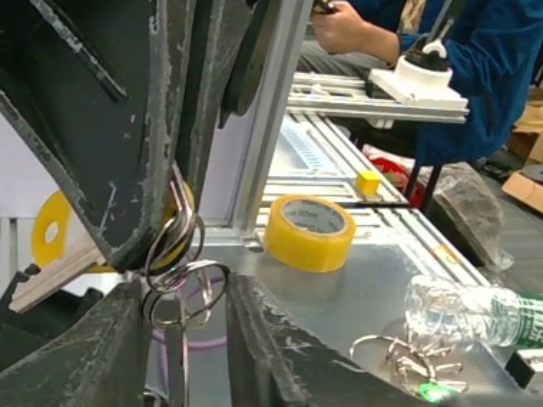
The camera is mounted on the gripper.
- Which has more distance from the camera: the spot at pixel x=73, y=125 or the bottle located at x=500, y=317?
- The bottle located at x=500, y=317
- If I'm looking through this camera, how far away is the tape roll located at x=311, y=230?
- 76.9 cm
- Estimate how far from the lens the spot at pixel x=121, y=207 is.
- 12.7 cm
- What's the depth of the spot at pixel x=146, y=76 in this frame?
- 13.5 cm
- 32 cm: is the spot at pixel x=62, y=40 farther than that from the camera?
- No
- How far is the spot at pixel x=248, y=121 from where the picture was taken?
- 73.9 cm
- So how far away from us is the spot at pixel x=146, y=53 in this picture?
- 13.8 cm
